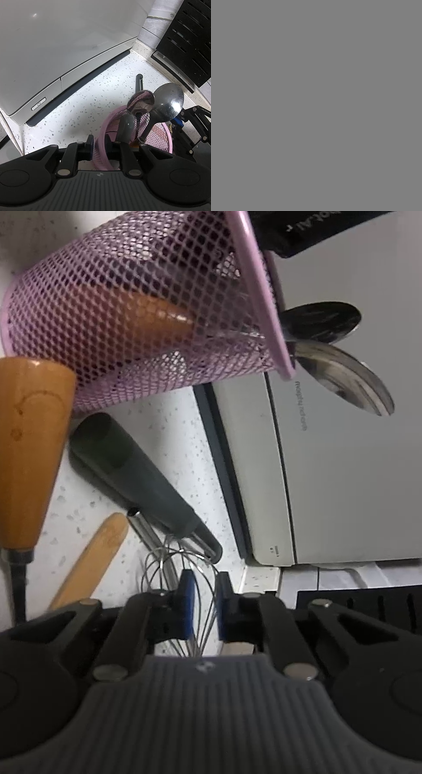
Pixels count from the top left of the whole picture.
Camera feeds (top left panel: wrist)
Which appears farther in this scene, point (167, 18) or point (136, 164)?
point (167, 18)

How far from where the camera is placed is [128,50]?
1.163 ft

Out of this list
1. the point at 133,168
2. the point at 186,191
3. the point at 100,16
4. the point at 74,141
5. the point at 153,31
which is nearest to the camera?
the point at 186,191

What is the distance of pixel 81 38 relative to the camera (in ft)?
0.48

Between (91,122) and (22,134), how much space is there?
0.429 ft

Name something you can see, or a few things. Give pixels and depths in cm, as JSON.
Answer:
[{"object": "white speckled countertop", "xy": [93, 91], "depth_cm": 25.4}]

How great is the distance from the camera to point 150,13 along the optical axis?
252mm

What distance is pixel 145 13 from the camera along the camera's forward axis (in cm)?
23.4

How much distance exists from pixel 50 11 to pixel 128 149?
136mm

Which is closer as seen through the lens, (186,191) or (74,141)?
(186,191)

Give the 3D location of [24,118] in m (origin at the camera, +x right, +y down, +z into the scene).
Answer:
(-0.124, 0.019, 0.156)

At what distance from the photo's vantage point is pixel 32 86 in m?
0.13

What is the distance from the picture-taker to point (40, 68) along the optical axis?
125 millimetres

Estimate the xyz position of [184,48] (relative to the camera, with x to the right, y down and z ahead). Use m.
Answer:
(0.194, -0.138, 0.227)

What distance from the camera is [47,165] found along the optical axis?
0.06 meters

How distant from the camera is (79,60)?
0.18 metres

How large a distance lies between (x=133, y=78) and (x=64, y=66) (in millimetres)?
193

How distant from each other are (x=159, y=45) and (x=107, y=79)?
165 millimetres
